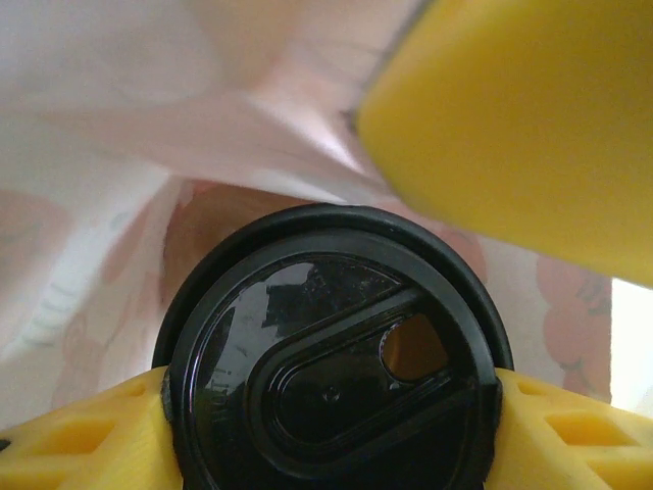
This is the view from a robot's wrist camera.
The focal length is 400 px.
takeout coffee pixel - (332, 368)
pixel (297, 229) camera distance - 9.7 centimeters
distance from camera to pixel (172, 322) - 9.3 centimeters
